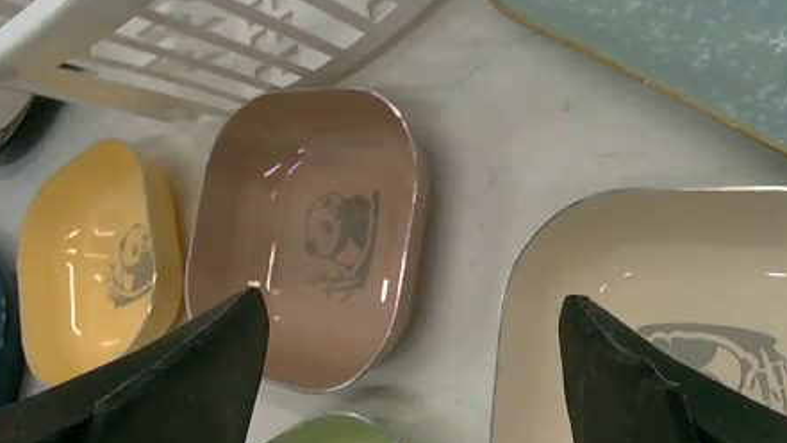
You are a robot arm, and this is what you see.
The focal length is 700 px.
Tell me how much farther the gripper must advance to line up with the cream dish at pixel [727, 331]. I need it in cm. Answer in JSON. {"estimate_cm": 5.3}
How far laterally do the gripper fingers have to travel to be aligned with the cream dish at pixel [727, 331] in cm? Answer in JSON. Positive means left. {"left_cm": -11.1}
